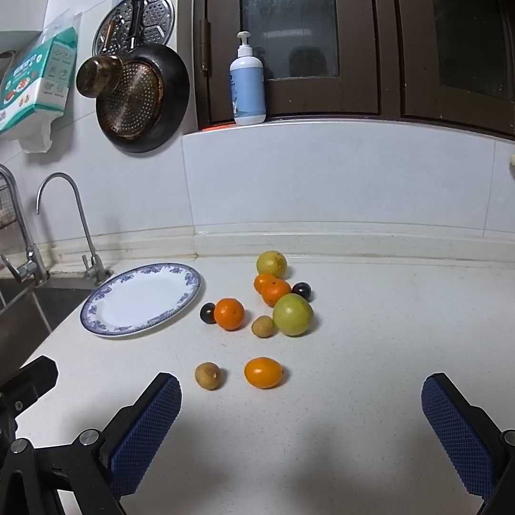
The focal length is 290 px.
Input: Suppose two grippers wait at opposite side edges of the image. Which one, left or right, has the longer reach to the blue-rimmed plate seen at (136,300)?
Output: right
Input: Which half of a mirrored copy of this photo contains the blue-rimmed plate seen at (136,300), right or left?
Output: right
